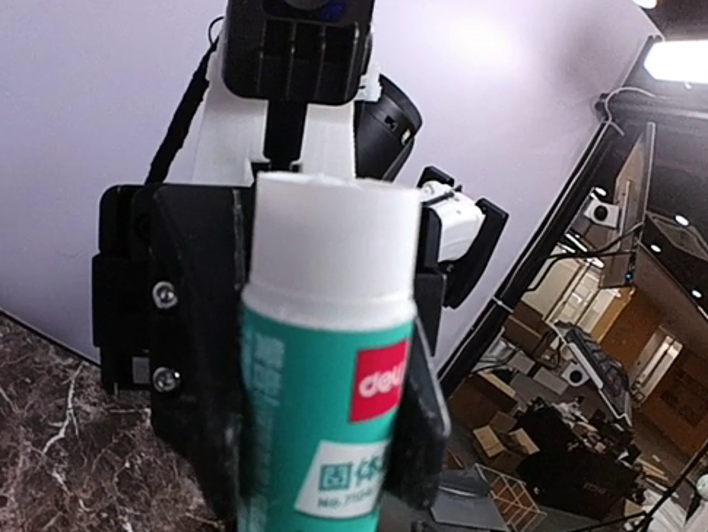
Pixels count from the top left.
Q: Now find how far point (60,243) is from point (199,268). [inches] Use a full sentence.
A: Taking depth into account, point (199,268) and point (60,243) are 26.4 inches apart.
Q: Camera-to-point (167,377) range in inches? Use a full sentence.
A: Relative to the camera, point (167,377) sits at a depth of 4.5 inches.
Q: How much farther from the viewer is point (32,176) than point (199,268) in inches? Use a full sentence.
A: Point (32,176) is more remote from the camera than point (199,268) by 20.1 inches.
